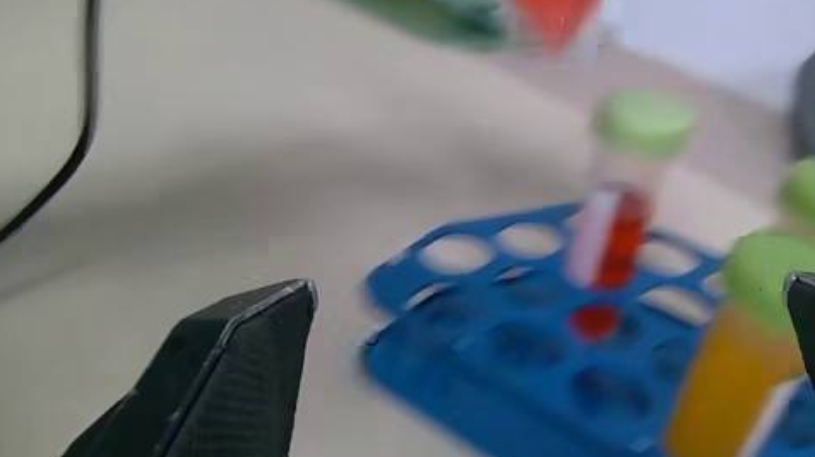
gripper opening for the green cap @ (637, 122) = 3 centimeters.
